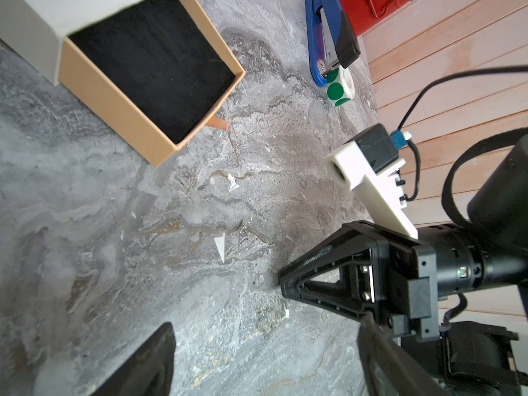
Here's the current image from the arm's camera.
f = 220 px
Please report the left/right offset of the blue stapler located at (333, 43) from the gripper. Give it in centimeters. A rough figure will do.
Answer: Right by 9 cm.
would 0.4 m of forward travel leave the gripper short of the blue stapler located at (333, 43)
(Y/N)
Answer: N.
